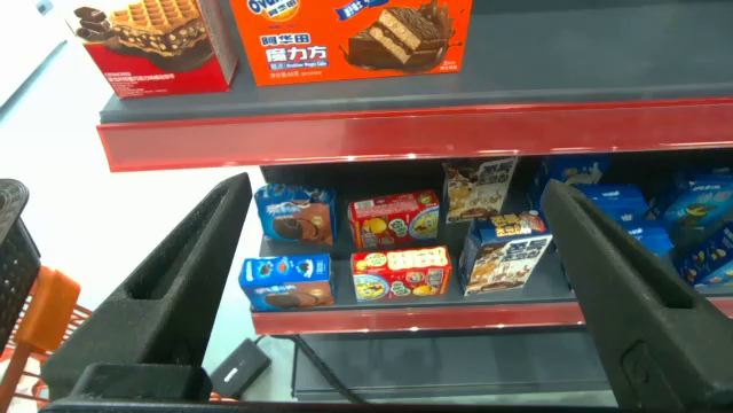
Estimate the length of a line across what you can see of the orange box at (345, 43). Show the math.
True span ≈ 16.4 cm
Edges: (244, 43), (465, 43)
Apparent span = 465 - 244 = 221 px
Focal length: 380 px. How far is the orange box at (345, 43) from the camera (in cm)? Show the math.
Depth = focal length · true span / apparent span = 380 · 16.4 / 221 = 28.2 cm
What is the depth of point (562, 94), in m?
0.294
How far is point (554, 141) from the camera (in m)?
0.301
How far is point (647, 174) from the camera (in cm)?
64.3
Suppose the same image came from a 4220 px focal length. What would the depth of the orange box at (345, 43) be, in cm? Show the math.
Depth = focal length · true span / apparent span = 4220 · 16.4 / 221 = 313.2 cm
